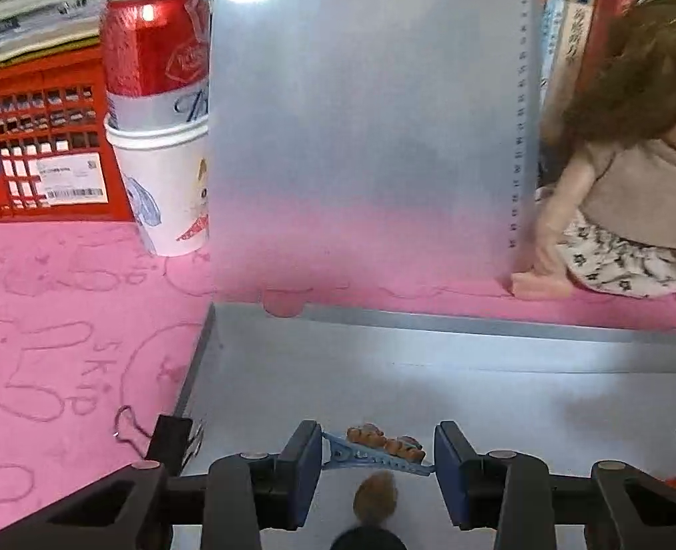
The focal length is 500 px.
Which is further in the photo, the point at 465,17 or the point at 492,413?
the point at 465,17

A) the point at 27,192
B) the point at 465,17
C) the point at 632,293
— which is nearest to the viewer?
the point at 465,17

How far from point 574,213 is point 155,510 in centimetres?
34.4

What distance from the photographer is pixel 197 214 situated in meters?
0.330

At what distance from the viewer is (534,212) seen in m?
0.336

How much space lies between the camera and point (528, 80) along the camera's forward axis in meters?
0.318

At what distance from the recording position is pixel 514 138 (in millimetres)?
326

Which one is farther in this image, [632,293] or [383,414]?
[632,293]

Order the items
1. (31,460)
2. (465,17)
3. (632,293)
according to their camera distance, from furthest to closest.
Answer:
(632,293), (465,17), (31,460)

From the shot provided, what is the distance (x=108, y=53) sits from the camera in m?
0.245

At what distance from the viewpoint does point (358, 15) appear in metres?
0.296

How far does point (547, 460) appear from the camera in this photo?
219 millimetres

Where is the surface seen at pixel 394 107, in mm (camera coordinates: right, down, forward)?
(36, -111, 316)

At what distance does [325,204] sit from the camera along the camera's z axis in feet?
1.065

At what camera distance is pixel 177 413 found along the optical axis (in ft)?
0.653

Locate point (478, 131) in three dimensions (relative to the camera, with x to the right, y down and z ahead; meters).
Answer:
(0.095, -0.100, 0.323)

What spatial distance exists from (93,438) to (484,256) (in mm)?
272

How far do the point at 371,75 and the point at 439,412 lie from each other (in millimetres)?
214

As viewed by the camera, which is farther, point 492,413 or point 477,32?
point 477,32

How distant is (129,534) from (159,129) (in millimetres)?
256

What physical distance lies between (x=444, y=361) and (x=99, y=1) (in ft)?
1.033

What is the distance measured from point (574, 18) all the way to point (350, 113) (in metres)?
0.210

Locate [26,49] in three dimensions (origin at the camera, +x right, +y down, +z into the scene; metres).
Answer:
(-0.218, -0.159, 0.270)
